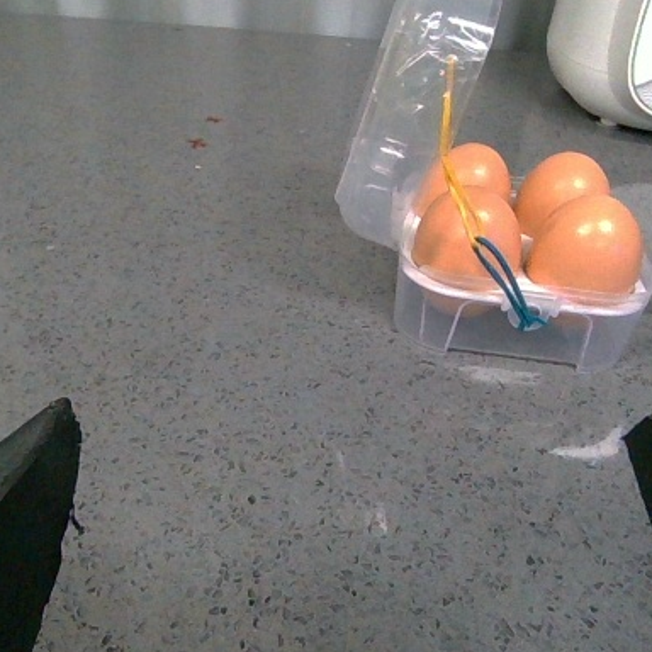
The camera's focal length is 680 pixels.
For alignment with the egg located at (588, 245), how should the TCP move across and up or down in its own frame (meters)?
Move 0.101 m to the right and 0.045 m down.
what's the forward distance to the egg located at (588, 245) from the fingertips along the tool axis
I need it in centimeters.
It's 14.7 cm.
